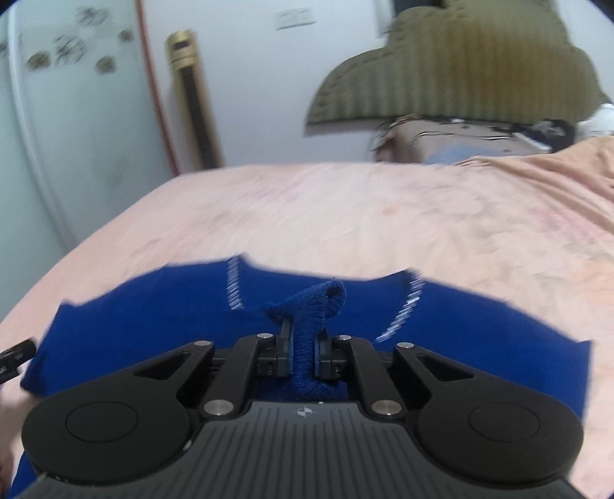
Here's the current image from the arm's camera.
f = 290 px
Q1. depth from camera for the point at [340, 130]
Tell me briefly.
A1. It's roughly 122.6 centimeters from the lens.

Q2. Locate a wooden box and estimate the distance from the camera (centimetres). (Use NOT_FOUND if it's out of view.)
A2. NOT_FOUND

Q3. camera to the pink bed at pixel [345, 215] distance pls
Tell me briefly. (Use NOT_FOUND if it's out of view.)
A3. I'd estimate 38.0 centimeters.

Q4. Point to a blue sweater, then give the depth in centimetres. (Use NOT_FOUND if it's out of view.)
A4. [479, 326], 19.0 centimeters

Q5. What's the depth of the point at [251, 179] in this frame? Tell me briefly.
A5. Estimated at 56.1 centimeters.

